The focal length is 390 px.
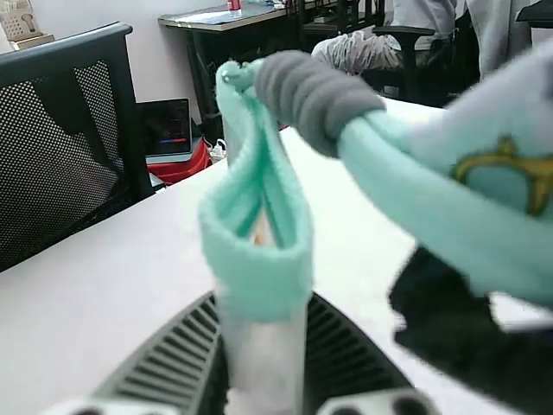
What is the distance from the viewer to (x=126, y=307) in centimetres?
33.2

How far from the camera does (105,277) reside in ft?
1.198

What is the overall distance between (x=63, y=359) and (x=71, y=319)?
3.9 cm

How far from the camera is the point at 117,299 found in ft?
1.118

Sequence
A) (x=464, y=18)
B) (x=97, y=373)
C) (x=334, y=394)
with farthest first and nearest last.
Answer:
(x=464, y=18) → (x=97, y=373) → (x=334, y=394)

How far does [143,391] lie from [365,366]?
0.051 metres

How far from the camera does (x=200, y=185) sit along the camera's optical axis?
468 mm

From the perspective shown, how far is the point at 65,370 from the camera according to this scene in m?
0.291

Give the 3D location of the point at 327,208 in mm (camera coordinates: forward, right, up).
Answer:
(408, 53, -2)

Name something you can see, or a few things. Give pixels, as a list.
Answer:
- pouch [259,225]

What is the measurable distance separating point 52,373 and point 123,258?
0.120 metres

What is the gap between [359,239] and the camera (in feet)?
1.203

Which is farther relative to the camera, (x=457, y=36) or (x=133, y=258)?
(x=457, y=36)

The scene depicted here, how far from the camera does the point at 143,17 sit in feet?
7.408

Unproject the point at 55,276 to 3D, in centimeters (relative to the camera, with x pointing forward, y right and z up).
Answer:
(37.5, -21.2, -6.6)

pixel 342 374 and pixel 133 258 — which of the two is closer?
pixel 342 374

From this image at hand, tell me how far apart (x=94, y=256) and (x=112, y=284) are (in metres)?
0.052

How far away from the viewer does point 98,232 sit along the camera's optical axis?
420 millimetres
